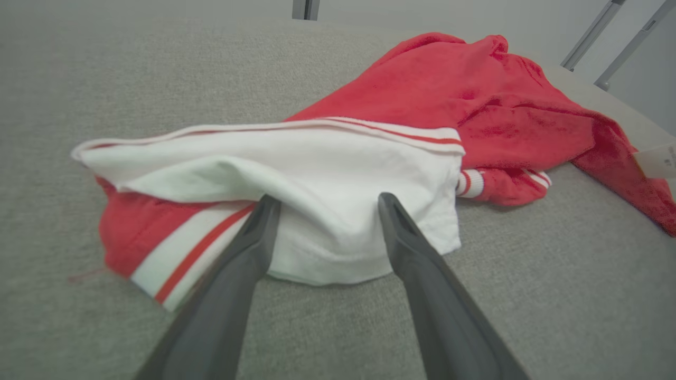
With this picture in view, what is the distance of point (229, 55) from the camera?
217 mm

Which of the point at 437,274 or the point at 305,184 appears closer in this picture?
the point at 437,274

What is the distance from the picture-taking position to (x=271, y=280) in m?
0.111

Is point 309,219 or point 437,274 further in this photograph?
point 309,219

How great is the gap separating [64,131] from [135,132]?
0.121ft

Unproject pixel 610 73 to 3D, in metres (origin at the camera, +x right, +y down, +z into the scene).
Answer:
(0.977, -0.398, 0.876)

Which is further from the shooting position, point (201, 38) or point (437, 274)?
point (201, 38)

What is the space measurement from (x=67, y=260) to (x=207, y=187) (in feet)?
0.218

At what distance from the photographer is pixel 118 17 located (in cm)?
24.2

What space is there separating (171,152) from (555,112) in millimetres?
229

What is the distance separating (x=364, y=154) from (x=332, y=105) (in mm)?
54

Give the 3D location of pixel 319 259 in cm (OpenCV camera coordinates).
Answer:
(-0.8, 3.1, 10.7)

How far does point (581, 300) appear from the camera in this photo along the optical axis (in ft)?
0.439

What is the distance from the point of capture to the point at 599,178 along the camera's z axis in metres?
0.204

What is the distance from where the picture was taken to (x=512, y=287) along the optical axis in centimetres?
13.2

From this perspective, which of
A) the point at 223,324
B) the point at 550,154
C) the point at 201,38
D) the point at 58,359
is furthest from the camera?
the point at 201,38

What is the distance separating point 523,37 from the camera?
2.726ft

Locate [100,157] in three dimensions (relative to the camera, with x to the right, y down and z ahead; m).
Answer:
(-0.083, -0.009, 0.087)

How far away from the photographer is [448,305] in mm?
62

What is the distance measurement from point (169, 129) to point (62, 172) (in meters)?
0.053

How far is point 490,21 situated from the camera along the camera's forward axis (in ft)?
2.481

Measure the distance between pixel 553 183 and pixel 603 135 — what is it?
54 mm

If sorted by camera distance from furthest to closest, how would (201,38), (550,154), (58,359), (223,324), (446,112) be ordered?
(201,38)
(550,154)
(446,112)
(58,359)
(223,324)
